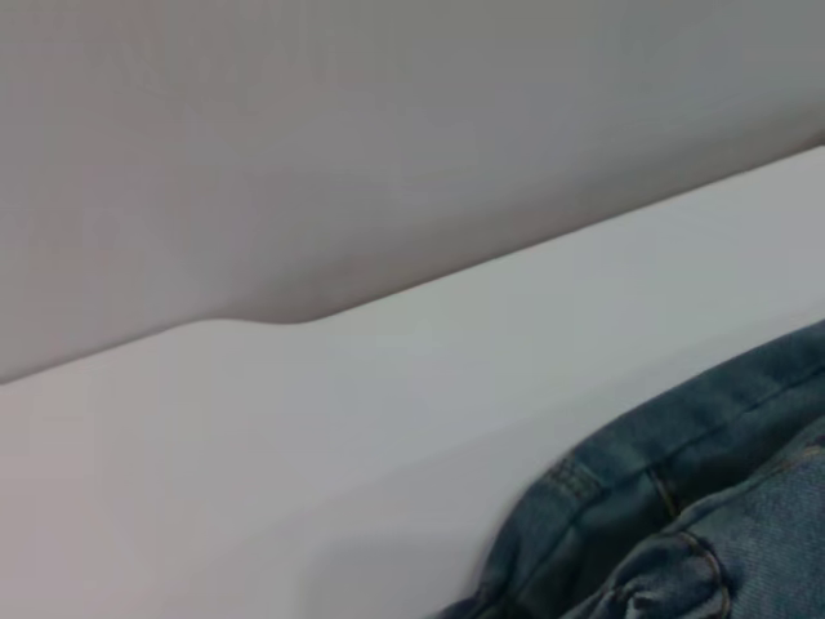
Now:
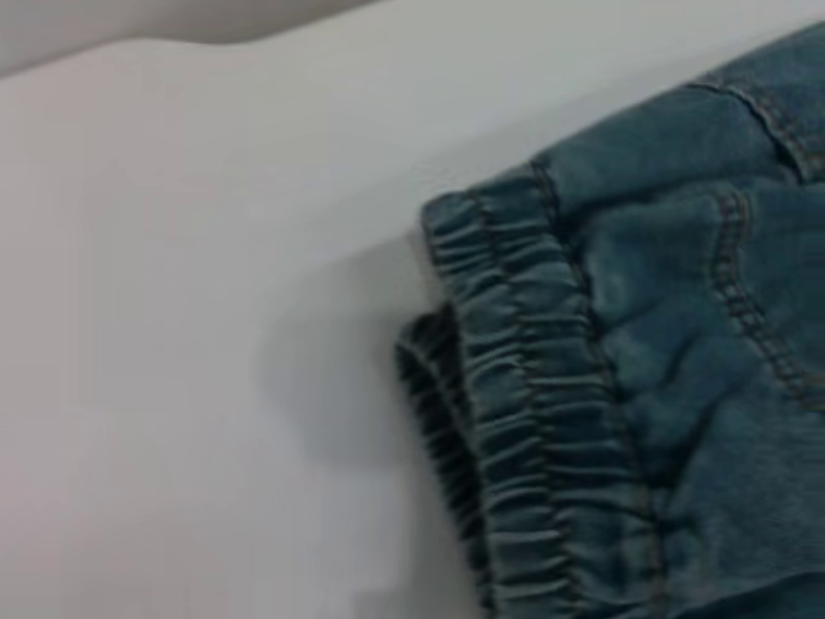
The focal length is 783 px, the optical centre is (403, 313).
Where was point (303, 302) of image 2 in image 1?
[363, 568]
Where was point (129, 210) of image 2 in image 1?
[205, 477]
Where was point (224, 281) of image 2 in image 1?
[290, 547]
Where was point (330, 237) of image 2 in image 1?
[388, 502]
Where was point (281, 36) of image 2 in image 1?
[345, 316]
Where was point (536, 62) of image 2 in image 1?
[572, 337]
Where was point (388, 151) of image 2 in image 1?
[441, 418]
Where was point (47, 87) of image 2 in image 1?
[139, 364]
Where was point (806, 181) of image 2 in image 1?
out of view
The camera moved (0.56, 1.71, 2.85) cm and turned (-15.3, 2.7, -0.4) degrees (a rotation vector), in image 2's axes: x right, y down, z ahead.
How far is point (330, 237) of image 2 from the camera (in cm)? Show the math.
Match in image 1: (388, 502)
Lens distortion: small
Without the rotation = (388, 502) rotated by (15.3, -2.7, 0.4) degrees = (351, 289)
Parallax in y = 289 − 237 = 52 px
Pixels from centre = 289 − 313 = -24 px
Depth = (focal length × move down − pixels from centre × move ahead) / parallax = (783 × 1.71 − (-24) × 2.85) / 52 = (1338.93 − (-68.4)) / 52 = 1407.33 / 52 = 27.1 cm
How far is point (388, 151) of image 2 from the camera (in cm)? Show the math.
Match in image 1: (441, 418)
Lens distortion: small
Without the rotation = (441, 418) rotated by (15.3, -2.7, 0.4) degrees = (404, 208)
Parallax in y = 208 − 151 = 57 px
Pixels from centre = 208 − 313 = -105 px
Depth = (focal length × move down − pixels from centre × move ahead) / parallax = (783 × 1.71 − (-105) × 2.85) / 57 = (1338.93 − (-299.25)) / 57 = 1638.18 / 57 = 28.7 cm
